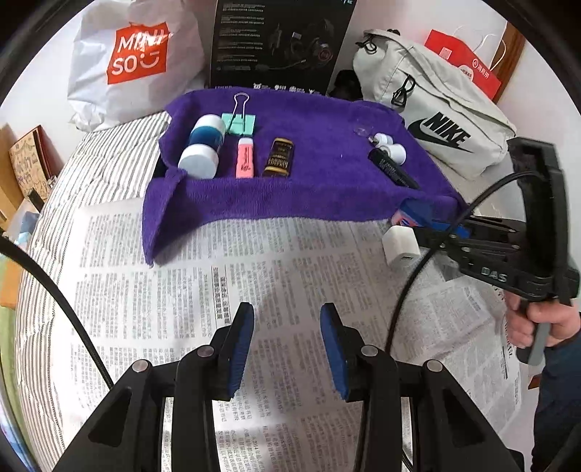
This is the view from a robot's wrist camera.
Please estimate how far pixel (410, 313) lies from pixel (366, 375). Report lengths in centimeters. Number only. 12.3
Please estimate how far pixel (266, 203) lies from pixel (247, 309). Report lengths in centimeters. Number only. 9.1
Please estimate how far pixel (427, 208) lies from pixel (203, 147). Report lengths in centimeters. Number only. 22.1
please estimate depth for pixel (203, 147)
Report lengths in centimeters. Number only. 16.5
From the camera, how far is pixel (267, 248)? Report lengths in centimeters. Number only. 17.2
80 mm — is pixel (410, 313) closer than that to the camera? Nope.
